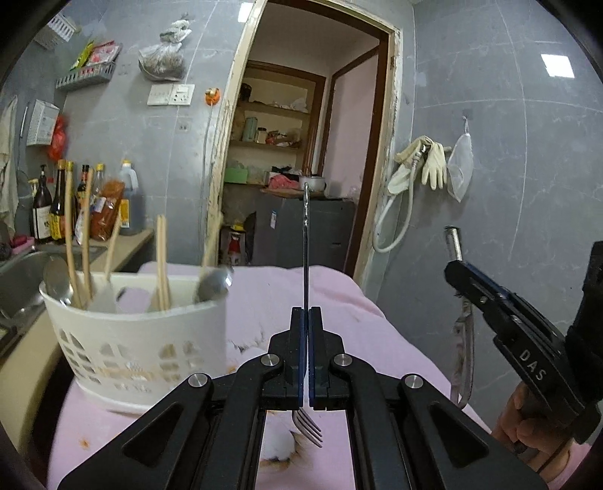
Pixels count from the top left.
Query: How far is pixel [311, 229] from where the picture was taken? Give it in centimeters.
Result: 134.7
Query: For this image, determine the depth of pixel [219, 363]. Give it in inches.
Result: 7.0
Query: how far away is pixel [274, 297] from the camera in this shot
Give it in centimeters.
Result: 42.1
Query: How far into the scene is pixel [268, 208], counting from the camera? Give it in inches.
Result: 55.5
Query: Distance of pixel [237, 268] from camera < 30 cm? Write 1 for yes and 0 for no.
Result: 0
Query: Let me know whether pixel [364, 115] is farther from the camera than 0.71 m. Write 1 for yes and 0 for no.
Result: 1
